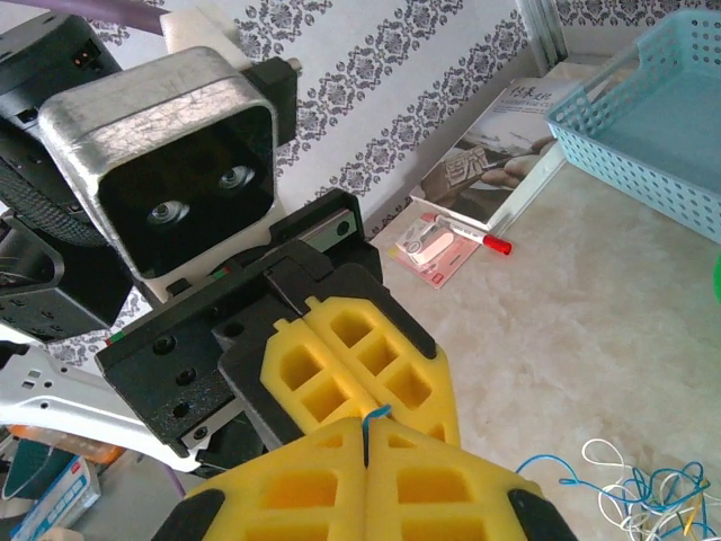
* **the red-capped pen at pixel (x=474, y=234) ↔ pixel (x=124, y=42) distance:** 51.3 centimetres.
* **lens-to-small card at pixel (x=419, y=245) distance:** 64.5 centimetres.
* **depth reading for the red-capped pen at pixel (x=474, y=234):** 60.9 centimetres.
